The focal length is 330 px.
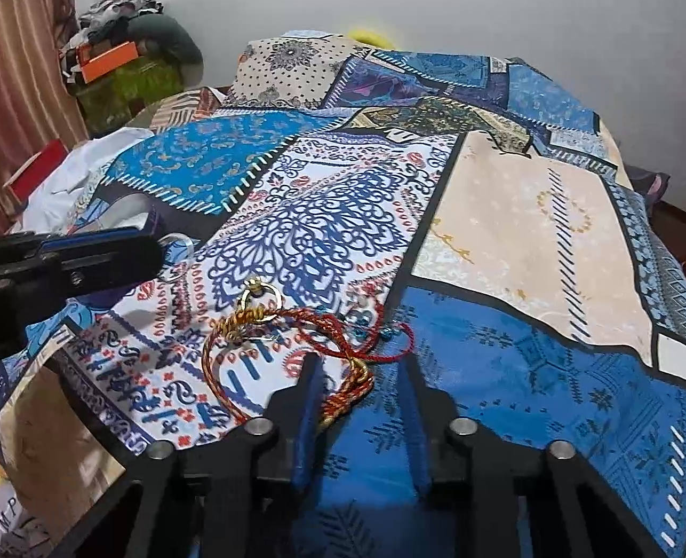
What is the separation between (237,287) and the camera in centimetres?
16.3

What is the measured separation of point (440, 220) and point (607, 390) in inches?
5.31

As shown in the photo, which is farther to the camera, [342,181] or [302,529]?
[342,181]

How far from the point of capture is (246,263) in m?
0.169

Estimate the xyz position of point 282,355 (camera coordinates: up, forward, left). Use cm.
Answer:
(-3.2, 13.4, 2.5)

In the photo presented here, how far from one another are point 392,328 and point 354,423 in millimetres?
47

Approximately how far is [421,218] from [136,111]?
1.375 meters

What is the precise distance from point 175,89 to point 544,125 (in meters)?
1.757

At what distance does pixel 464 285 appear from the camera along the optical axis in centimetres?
15.3

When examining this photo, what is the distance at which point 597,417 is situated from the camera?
0.322 feet

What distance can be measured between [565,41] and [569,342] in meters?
1.493

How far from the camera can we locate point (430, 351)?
0.130 meters

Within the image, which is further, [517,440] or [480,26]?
[480,26]

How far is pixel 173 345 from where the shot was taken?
137 millimetres

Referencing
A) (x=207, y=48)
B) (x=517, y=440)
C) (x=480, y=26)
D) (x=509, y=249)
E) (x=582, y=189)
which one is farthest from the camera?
(x=207, y=48)

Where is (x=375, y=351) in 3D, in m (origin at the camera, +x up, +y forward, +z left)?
(-0.030, 0.133, -0.013)

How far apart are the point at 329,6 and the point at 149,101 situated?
95.7 centimetres

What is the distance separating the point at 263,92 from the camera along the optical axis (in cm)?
54.1

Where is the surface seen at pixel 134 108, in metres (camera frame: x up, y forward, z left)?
(0.693, 1.009, 0.851)

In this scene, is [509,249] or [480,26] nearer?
[509,249]

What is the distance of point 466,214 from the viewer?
19.7 cm

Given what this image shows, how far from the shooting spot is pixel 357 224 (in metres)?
0.179

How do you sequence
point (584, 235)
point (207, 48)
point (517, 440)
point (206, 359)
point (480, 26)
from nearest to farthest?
point (517, 440)
point (206, 359)
point (584, 235)
point (480, 26)
point (207, 48)
